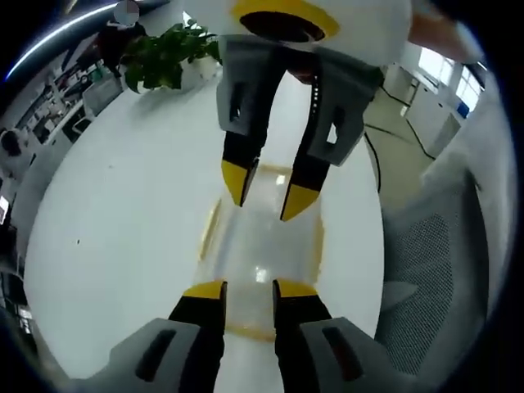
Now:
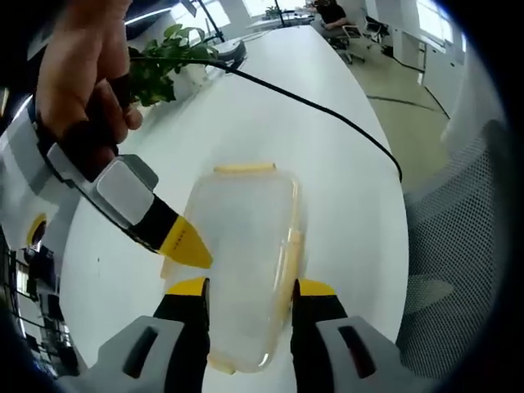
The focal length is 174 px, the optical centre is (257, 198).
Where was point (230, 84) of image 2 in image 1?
hidden
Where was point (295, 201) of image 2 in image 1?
hidden
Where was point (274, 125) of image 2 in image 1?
[282, 135]
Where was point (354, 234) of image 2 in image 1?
[345, 229]
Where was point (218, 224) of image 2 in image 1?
[231, 212]
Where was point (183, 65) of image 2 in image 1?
[197, 56]
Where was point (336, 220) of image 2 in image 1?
[332, 217]
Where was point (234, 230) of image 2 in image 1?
[248, 218]
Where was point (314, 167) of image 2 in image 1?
hidden
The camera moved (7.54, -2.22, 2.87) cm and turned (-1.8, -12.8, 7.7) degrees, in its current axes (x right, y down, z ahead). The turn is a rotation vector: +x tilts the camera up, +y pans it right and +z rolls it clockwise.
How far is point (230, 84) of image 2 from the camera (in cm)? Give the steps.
Same point in image 1: hidden, so can't triangulate
Depth: about 44.2 cm
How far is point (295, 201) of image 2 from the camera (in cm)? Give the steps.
Same point in image 1: hidden, so can't triangulate
Depth: about 21.1 cm
